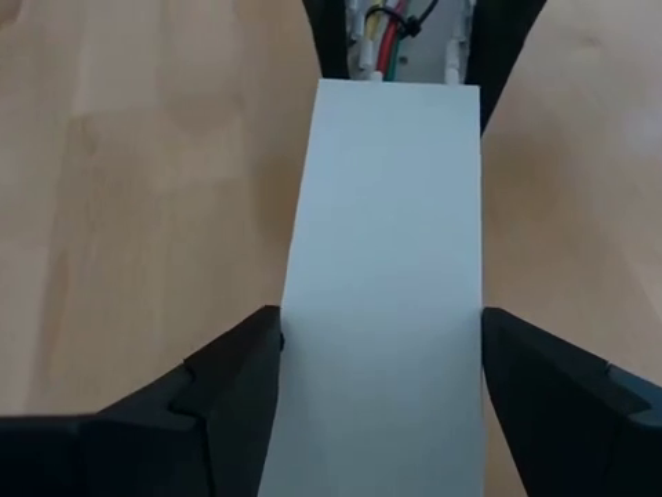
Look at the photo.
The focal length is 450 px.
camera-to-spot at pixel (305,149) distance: 200 millimetres
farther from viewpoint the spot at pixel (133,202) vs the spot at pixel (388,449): the spot at pixel (133,202)
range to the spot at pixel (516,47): 149 millimetres
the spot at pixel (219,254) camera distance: 174 millimetres
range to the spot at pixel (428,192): 128 millimetres
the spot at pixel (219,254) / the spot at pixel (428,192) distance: 86 millimetres
